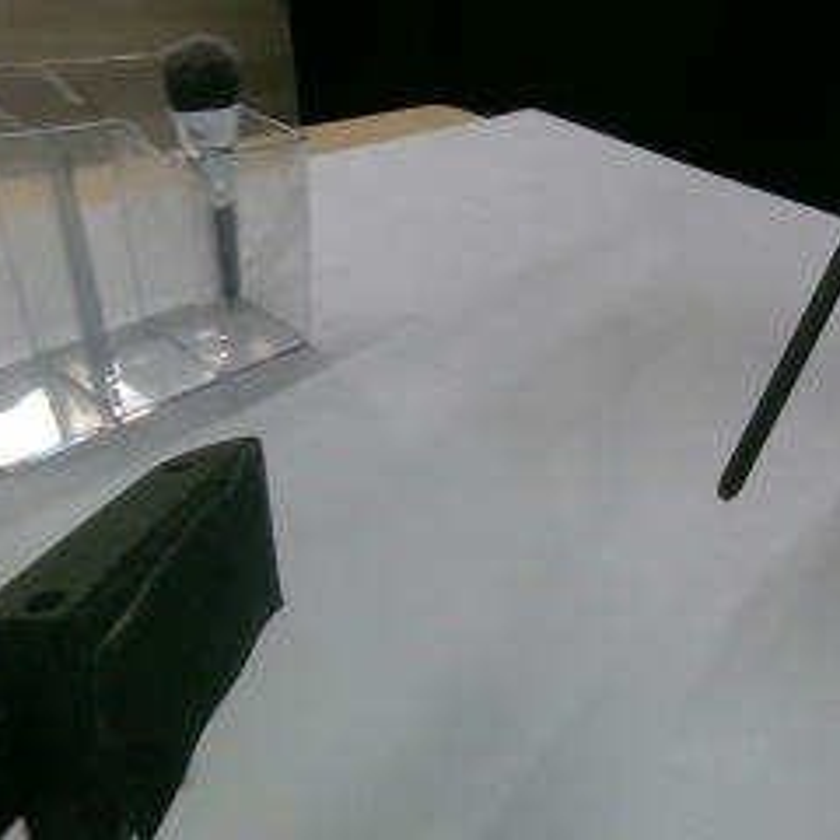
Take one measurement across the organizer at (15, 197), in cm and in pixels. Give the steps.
Physical size ~ 12.4 cm
Opposite edges: (42, 63), (67, 447)
Size in pixels = sqrt((67 - 42)**2 + (447 - 63)**2) = 385 px
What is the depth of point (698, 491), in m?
0.275
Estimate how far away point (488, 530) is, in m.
0.244
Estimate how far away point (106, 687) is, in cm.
6.0
